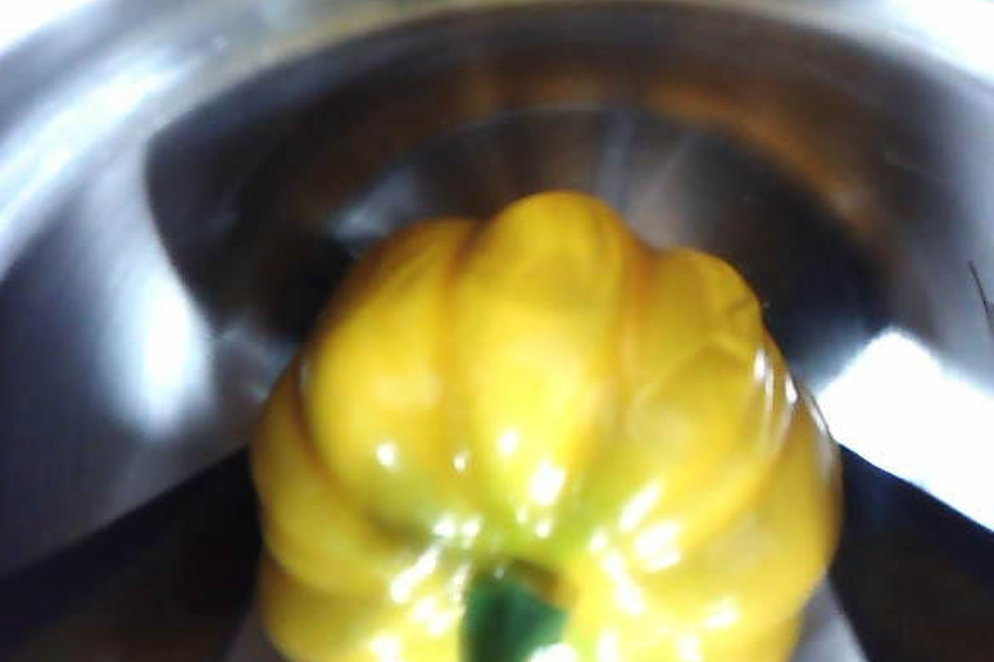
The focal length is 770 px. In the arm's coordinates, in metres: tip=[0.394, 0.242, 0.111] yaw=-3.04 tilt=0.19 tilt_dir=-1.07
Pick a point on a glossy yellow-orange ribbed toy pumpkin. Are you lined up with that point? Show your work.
Glossy yellow-orange ribbed toy pumpkin: at (548, 446)
Going straight down, the gripper lands at: (550, 456)
Offset right in the image ≈ 0.002 m
Offset up in the image ≈ 0.022 m
Image right, in the arm's axes = (cos(yaw), sin(yaw)) = (cos(-3.04), sin(-3.04)) = (-0.995, -0.101)
Image up, in the arm's axes = (-sin(yaw), cos(yaw)) = (0.101, -0.995)
Move = offset right × image right + offset up × image up = 0.002 × (-0.995, -0.101) + 0.022 × (0.101, -0.995) = (0.000, -0.022) m
Goal = tip + move = (0.394, 0.242) + (0.000, -0.022) = (0.394, 0.220) m
Distance to move = √(0.000² + (-0.022)²) = 0.022 m
Lined up (within 0.02 m)? 0.022 ≥ 0.02, so no
